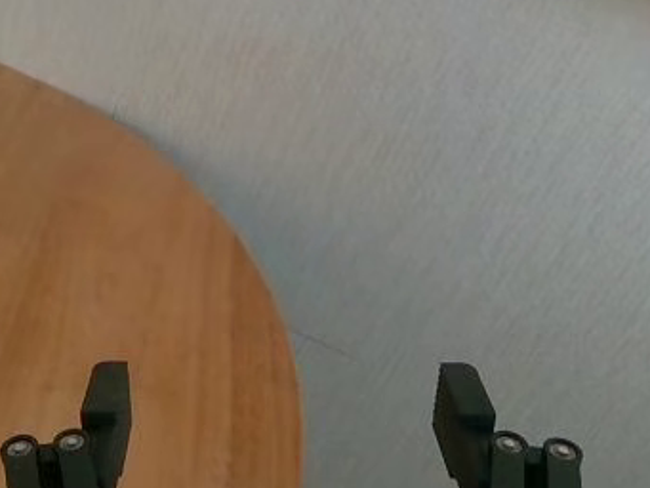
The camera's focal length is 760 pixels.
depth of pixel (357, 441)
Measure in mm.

685 millimetres from the camera.

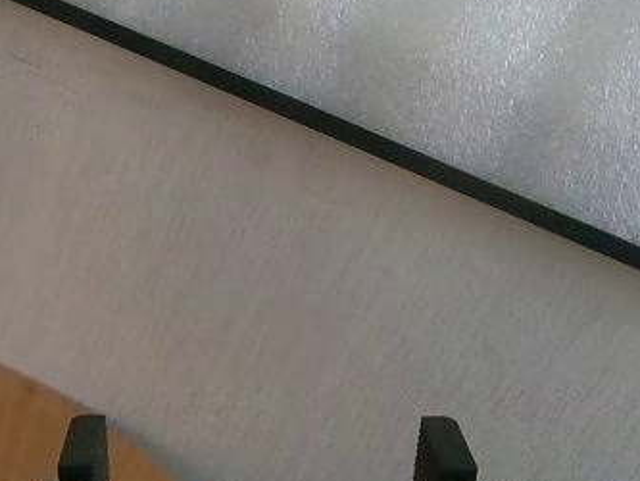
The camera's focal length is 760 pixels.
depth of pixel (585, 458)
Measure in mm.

490 millimetres from the camera.

